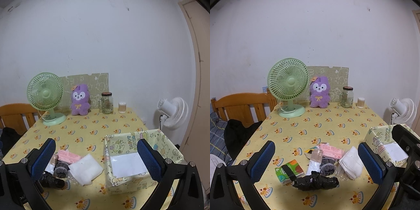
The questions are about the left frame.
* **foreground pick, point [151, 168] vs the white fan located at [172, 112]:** point [151, 168]
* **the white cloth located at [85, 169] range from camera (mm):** 226
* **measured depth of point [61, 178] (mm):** 218
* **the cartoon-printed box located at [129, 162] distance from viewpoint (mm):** 276
